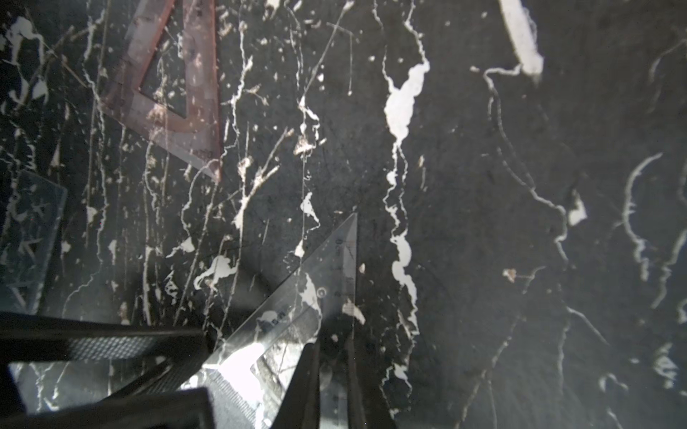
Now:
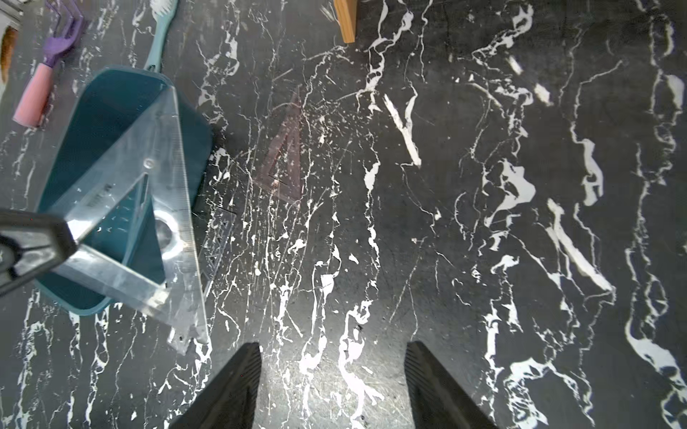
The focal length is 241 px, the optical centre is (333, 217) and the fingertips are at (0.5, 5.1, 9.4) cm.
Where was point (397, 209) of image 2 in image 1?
[470, 193]
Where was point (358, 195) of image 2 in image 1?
[368, 151]
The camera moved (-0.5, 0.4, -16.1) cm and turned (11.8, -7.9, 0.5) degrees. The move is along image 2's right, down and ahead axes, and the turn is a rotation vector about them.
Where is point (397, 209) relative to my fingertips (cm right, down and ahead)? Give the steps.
Match in image 1: (470, 193)
Lens distortion: small
With the camera's turn undone = (470, 193) rotated by (-11.8, 7.9, -0.5) degrees = (518, 242)
Parallax in x = 518 - 397 = 121 px
Pixels from centre = 518 - 333 = 185 px
Depth = (focal length * move right - pixels from centre * move ahead) / parallax = (241 * (-0.5) - 185 * (-16.1)) / 121 = (-120.5 - (-2978.5)) / 121 = 2858 / 121 = 23.6 cm
Right of the camera = (x - centre x) * depth / focal length = (397 - 333) * 23.6 / 241 = 6.3 cm
Down from the camera = (y - centre y) * depth / focal length = (209 - 217) * 23.6 / 241 = -0.8 cm
From the fingertips = (right, down, depth) - fingertips = (6.3, -0.8, 23.6) - (0.5, 5.1, 9.4) = (5.8, -5.9, 14.2) cm
Between the fingers? no
